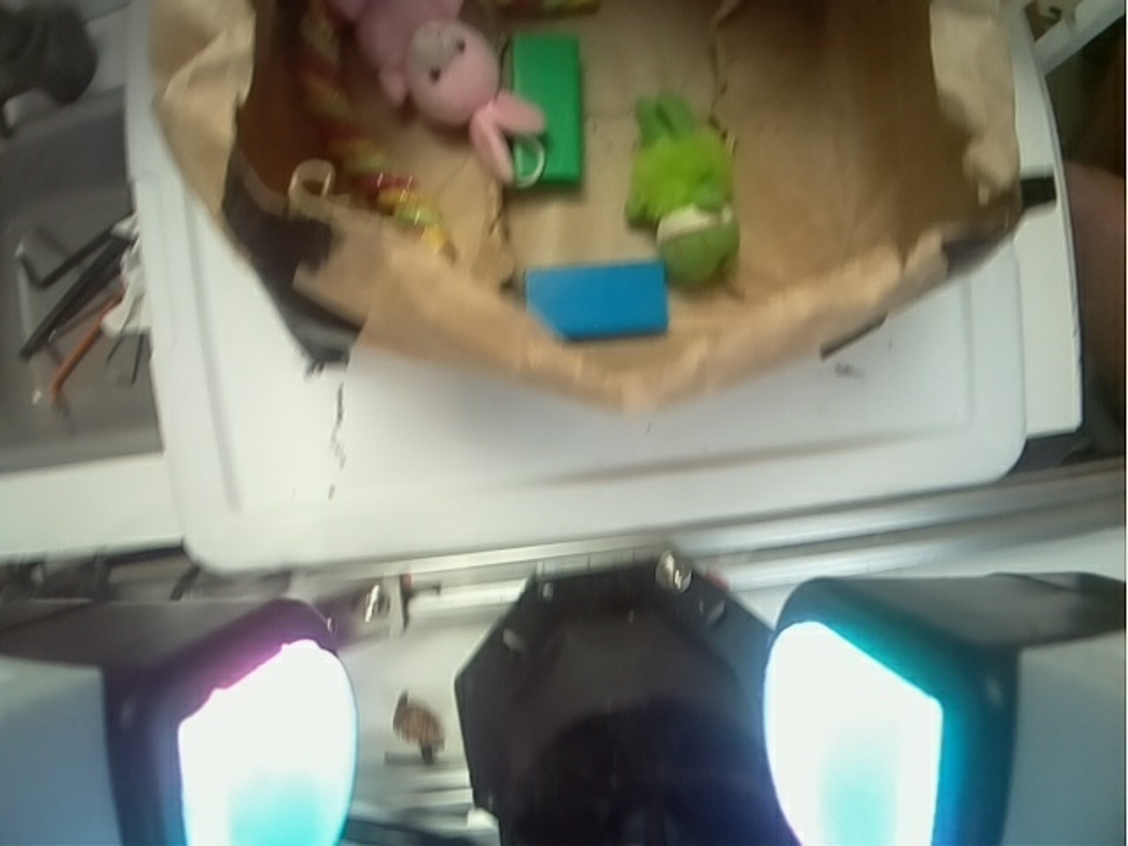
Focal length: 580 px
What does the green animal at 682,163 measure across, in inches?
Probably around 1.8 inches.
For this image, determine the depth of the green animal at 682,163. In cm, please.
24.2 centimeters.
